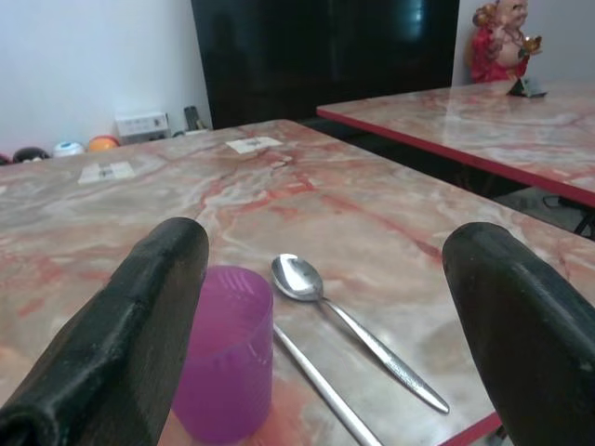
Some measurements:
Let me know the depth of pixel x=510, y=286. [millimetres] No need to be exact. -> 73 mm
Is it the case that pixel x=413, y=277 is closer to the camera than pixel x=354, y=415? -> No
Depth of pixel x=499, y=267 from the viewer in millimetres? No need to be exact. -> 77 mm
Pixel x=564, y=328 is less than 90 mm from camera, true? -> Yes
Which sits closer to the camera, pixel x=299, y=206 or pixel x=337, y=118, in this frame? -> Pixel x=299, y=206
